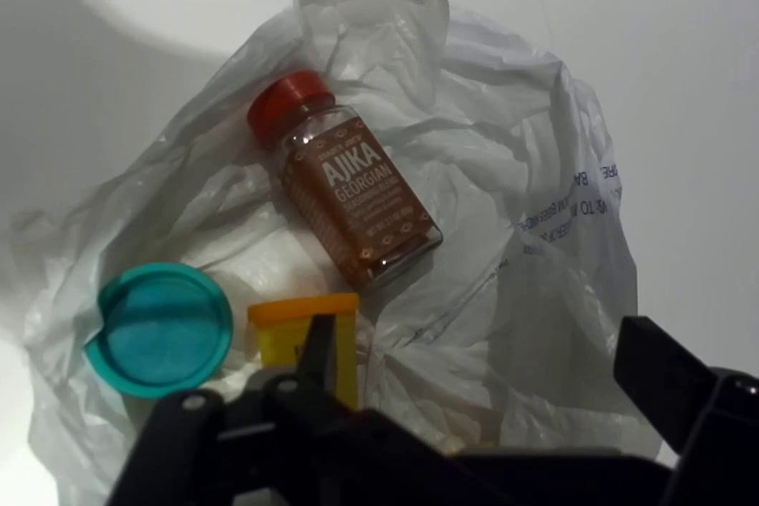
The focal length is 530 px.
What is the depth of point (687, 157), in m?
0.34
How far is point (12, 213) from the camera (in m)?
0.24
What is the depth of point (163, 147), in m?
0.22
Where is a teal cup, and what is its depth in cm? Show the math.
Location: (162, 329)
Endpoints: (143, 398), (180, 264)
Size in the image = √((180 - 143)² + (398 - 264)²) = 139 px
Actual size ≈ 4.9 cm
Depth = focal length × actual size / size in the image = 530 × 4.9 / 139 = 18.7 cm
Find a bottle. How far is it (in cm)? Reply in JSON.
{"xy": [356, 194], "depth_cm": 23.3}
